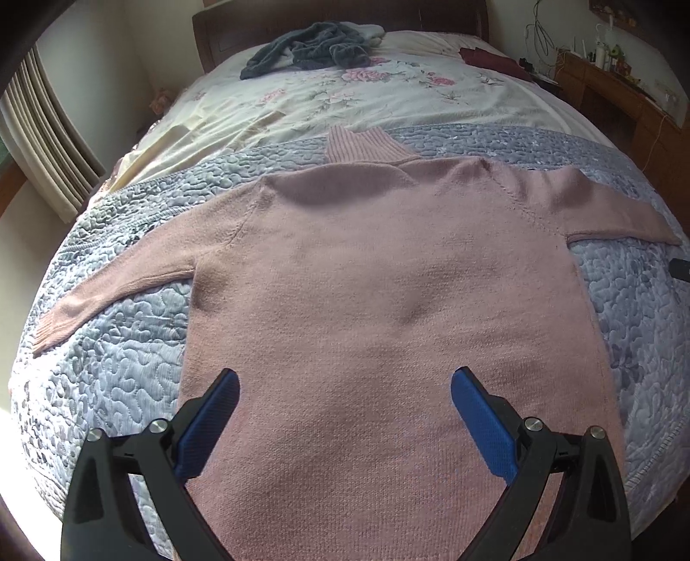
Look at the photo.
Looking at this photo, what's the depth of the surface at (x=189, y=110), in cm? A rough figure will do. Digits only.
69

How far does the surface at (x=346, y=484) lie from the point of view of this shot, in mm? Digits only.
161

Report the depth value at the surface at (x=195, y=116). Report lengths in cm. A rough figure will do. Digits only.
62

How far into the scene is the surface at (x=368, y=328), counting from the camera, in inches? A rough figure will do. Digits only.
9

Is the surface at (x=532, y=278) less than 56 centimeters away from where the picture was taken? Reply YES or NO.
YES

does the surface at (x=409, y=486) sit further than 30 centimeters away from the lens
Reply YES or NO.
NO

